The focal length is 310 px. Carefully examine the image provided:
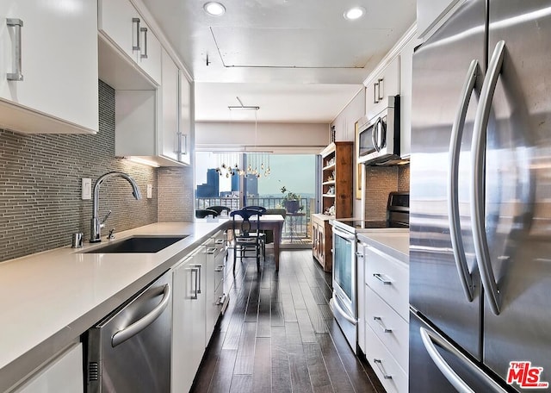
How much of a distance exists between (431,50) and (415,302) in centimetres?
88

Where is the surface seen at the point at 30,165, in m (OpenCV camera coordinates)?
(-1.09, -0.14, 1.37)

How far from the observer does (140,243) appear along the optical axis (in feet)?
6.67

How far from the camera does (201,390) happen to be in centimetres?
178

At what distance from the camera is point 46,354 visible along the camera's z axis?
0.60 m

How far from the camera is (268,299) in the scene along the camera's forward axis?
131 inches

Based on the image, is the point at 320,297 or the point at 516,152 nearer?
the point at 516,152

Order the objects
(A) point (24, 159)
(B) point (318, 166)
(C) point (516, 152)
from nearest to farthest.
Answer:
(C) point (516, 152) < (A) point (24, 159) < (B) point (318, 166)

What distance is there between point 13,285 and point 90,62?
89 centimetres

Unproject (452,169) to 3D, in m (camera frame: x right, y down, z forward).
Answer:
(0.48, -0.07, 0.83)

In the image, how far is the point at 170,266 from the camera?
4.42 ft

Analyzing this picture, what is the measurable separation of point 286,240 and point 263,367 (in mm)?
4866

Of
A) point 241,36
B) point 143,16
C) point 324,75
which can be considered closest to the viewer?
point 143,16

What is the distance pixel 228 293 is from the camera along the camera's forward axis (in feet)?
11.5

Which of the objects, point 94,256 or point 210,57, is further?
point 210,57

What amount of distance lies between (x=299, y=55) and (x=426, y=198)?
1869mm

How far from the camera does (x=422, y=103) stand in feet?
3.58

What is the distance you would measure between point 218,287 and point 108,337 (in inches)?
73.5

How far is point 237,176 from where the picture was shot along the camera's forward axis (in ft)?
21.5

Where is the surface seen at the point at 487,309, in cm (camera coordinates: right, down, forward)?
(51, 27, 75)

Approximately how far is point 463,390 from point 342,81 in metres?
2.84

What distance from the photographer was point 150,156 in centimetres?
217

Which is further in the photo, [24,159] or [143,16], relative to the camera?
[143,16]
